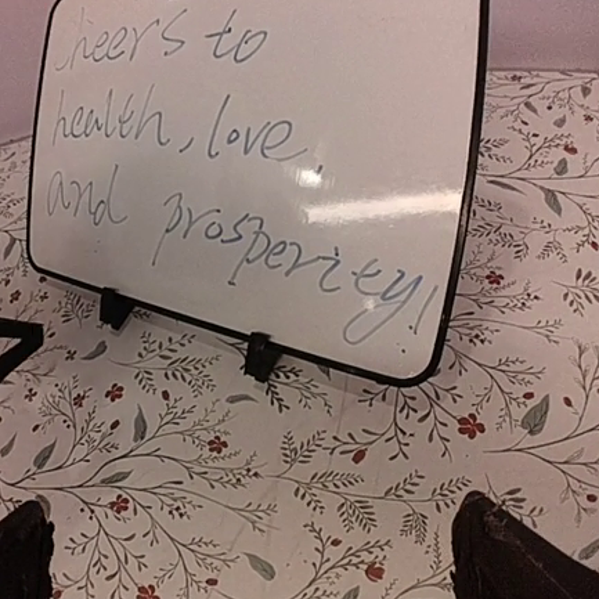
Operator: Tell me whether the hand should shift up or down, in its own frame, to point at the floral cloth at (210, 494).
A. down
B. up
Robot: A
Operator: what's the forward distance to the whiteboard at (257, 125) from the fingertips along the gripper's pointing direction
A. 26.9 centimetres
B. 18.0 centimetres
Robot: A
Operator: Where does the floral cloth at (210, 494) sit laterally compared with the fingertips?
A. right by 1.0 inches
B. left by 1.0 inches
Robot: B
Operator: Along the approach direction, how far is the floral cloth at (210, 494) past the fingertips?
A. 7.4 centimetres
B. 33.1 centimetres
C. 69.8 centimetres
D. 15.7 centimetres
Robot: D
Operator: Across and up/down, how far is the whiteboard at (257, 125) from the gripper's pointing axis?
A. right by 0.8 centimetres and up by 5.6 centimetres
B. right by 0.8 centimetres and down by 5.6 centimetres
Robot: A
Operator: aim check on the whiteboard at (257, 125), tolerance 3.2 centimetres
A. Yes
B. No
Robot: B
